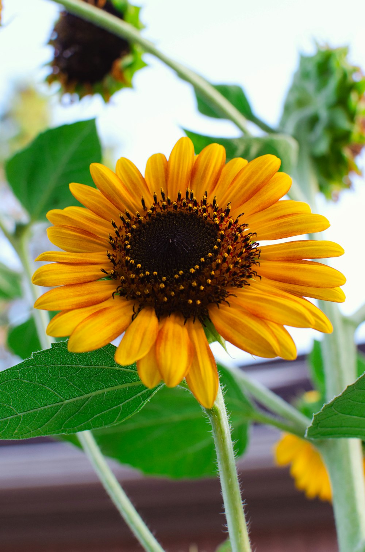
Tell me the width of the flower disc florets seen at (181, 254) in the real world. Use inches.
Around 2.4 inches across.
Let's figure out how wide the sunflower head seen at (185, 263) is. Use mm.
roughly 117 millimetres
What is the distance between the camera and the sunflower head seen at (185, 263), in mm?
Roughly 300 millimetres from the viewpoint.
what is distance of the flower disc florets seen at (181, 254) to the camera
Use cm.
The flower disc florets seen at (181, 254) sits about 30.2 centimetres away.
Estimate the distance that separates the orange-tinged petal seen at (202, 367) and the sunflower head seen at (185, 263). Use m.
About 0.060 metres.
